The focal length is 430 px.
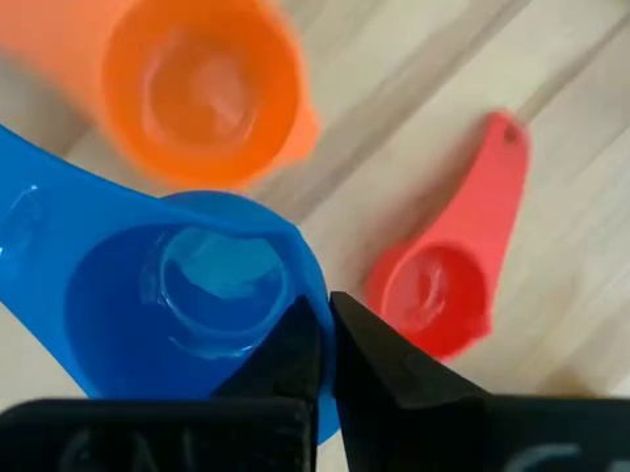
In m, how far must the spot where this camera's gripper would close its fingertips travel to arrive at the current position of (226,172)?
0.074

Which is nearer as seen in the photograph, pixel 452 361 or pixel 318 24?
pixel 318 24

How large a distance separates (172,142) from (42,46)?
5.9cm

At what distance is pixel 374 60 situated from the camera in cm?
19.8

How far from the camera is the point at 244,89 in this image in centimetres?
16.8

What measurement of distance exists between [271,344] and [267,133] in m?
0.106

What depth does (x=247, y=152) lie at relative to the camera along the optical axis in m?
0.164

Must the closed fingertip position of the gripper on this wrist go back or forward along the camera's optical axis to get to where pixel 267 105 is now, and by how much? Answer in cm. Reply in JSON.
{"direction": "forward", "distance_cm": 5.5}

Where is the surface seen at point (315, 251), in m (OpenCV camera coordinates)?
(0.000, 0.007, 0.208)

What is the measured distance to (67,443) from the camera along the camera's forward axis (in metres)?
0.035

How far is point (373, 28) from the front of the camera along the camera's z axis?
19.5cm

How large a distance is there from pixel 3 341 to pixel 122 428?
183 mm

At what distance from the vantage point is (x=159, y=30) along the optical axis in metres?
0.145

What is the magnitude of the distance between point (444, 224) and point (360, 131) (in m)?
0.057

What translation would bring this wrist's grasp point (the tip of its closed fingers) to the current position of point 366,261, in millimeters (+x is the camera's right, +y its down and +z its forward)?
(25, -7, 109)

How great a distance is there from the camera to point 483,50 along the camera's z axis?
8.44 inches

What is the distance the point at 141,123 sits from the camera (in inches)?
5.94

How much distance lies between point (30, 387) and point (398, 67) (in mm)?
221

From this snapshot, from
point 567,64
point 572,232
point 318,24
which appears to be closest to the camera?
point 318,24

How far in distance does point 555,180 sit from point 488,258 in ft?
0.244

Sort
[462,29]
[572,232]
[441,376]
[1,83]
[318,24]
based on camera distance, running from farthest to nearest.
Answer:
[572,232]
[462,29]
[318,24]
[1,83]
[441,376]

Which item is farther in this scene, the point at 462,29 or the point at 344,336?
the point at 462,29

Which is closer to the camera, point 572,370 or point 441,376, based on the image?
point 441,376

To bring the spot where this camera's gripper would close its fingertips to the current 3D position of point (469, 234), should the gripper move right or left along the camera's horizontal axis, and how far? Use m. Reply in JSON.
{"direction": "right", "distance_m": 0.069}

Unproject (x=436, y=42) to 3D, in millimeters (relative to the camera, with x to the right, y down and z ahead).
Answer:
(56, -90, 206)

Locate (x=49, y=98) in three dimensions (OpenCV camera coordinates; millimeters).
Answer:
(-104, -54, 159)

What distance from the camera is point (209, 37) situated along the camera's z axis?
0.509 feet
